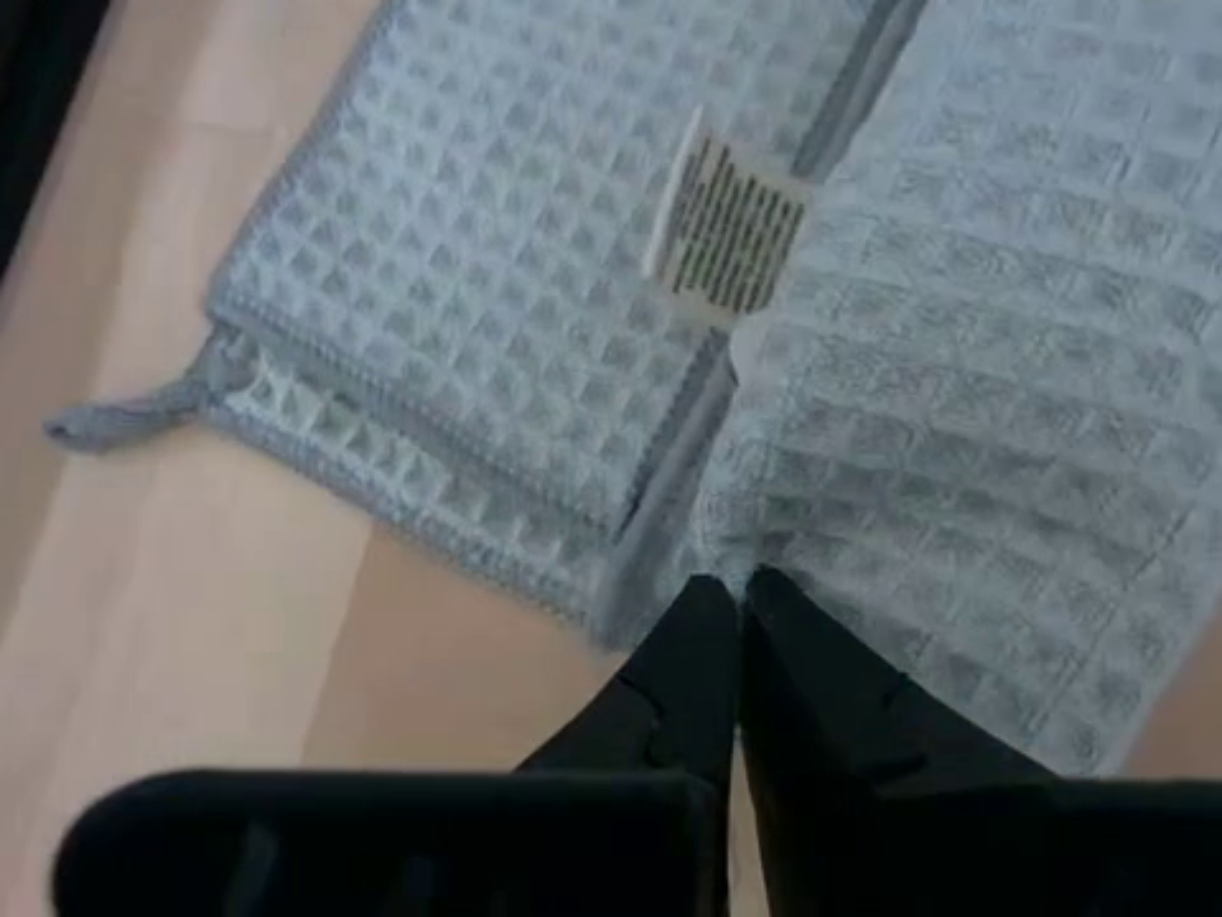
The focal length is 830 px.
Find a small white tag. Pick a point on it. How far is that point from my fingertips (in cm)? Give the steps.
Where the fingertips would meet: pixel (735, 611), depth ≈ 11.0 cm
Small white tag: pixel (734, 205), depth ≈ 12.2 cm
Forward = object depth − fingertip depth = 12.2 − 11.0 = 1.2 cm
Right of the fingertips ≈ 0.1 cm
Down from the fingertips ≈ -5.8 cm
Distance = √(forward² + right² + down²) = √(1.2² + 0.1² + (-5.8)²) = 5.9 cm
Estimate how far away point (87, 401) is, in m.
0.145
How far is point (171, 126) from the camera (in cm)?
15.1
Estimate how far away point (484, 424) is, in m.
0.125
